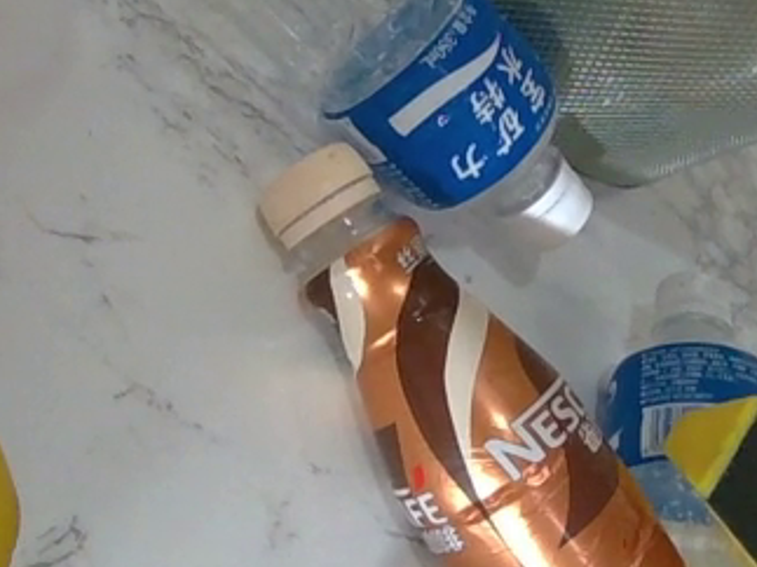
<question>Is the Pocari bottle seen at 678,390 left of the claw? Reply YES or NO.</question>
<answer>NO</answer>
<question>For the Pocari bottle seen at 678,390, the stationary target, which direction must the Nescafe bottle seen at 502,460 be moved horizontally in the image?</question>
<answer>right</answer>
